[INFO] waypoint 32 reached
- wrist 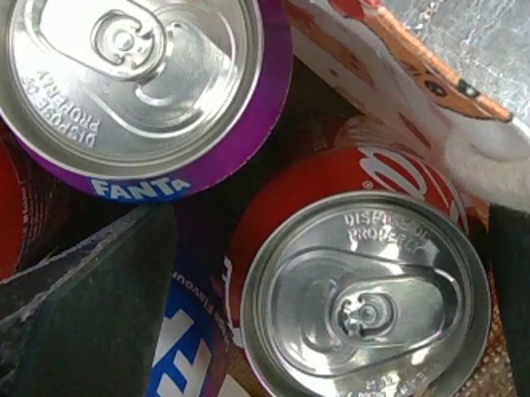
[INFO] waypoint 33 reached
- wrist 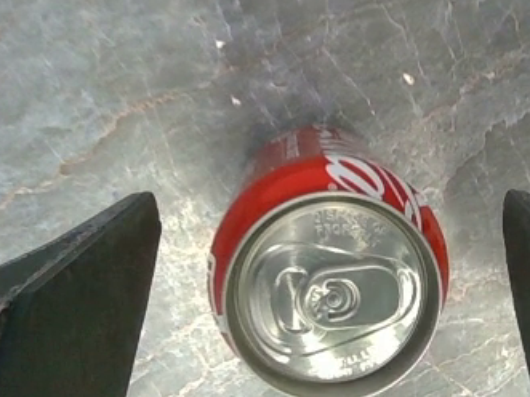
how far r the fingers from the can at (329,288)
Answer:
Around 0.021 m.
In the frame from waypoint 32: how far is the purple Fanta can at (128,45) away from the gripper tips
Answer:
Around 0.060 m.
